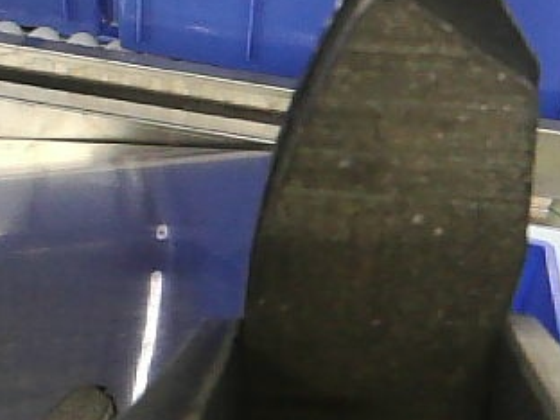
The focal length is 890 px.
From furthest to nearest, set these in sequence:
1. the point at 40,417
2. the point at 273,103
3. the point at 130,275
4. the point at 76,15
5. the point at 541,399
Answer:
the point at 76,15 → the point at 273,103 → the point at 130,275 → the point at 40,417 → the point at 541,399

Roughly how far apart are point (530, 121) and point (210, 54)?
719 mm

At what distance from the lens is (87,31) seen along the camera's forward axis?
2.833 feet

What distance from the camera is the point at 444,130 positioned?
4.23 inches

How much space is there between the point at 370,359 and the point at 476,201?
0.024m

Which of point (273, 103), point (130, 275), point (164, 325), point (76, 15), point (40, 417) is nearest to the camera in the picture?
point (40, 417)

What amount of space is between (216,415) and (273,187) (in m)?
0.028

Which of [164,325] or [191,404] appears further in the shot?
[164,325]

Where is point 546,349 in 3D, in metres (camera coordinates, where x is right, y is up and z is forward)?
(0.033, -0.017, 0.107)

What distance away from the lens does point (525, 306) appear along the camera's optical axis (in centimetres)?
101.2

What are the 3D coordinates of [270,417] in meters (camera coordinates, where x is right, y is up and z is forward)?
(-0.001, -0.027, 0.116)

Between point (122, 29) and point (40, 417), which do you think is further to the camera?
point (122, 29)

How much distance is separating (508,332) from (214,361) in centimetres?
3.7

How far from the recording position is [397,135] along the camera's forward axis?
4.25 inches

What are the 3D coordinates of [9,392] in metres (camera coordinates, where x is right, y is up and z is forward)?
(-0.150, -0.102, 0.525)

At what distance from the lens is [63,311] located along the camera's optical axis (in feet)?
1.906

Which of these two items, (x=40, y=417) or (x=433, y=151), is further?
(x=40, y=417)

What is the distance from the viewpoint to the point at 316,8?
764 millimetres

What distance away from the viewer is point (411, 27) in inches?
4.19

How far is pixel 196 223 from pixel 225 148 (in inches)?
4.92

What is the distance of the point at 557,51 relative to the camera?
0.755 metres

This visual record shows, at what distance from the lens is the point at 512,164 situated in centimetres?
10.8
